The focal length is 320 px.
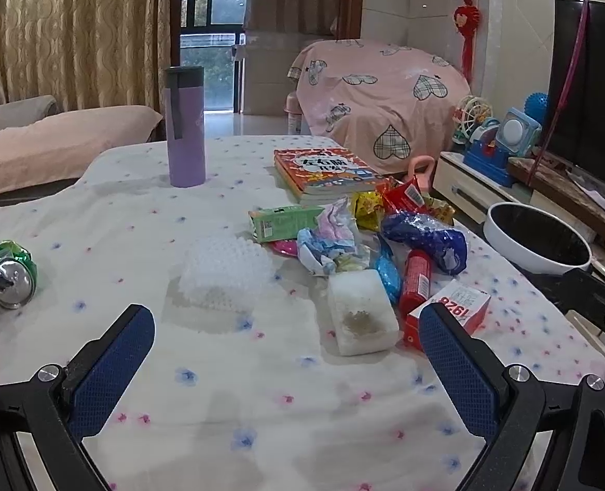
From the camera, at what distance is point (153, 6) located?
151.6 centimetres

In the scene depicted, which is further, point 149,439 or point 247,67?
point 247,67

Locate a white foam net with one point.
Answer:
[224,270]

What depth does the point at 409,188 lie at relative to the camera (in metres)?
0.381

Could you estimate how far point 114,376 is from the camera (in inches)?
3.00

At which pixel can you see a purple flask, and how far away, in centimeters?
(185, 126), 43.4 centimeters

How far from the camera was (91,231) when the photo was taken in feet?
1.161

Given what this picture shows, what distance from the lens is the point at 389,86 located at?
1.589 meters

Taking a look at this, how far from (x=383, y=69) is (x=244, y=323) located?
1.889 meters

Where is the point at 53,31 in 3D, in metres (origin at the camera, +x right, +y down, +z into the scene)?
(-1.776, -1.485, 1.367)

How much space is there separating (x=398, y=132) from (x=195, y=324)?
60.11 inches

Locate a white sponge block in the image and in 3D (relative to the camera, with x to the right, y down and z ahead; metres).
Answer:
(360, 312), at (0.047, 0.055, 0.256)

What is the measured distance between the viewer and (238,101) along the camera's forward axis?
136.52 inches

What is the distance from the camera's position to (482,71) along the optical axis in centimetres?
137.3

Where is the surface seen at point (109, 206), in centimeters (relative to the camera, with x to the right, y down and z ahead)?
(-28.6, -5.3, 41.0)

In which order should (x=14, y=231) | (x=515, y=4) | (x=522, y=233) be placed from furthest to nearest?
(x=515, y=4), (x=522, y=233), (x=14, y=231)

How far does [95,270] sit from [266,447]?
0.839ft

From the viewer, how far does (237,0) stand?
2812mm

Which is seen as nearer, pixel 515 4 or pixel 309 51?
pixel 515 4

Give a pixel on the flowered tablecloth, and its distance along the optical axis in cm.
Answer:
(216, 423), 18.7 cm

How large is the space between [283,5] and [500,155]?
3012mm
